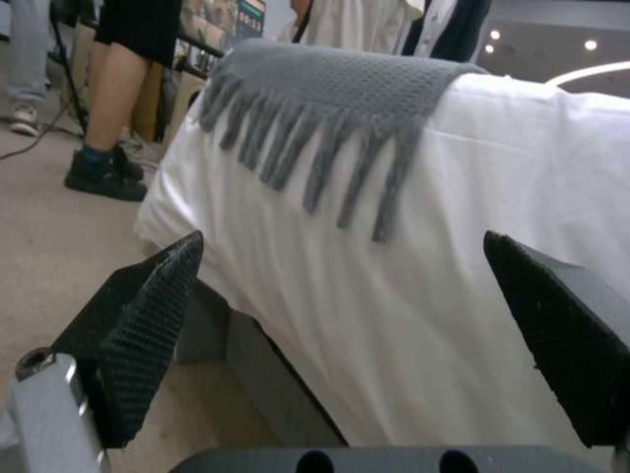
Operator: Which one's nearer, the surface at x=142, y=22 or the surface at x=505, y=345?
Robot: the surface at x=505, y=345
Operator: Which one's nearer, the surface at x=37, y=113 or the surface at x=406, y=194?
Robot: the surface at x=406, y=194
Operator: Which one's nearer, the surface at x=379, y=234 or the surface at x=291, y=292?
Robot: the surface at x=379, y=234
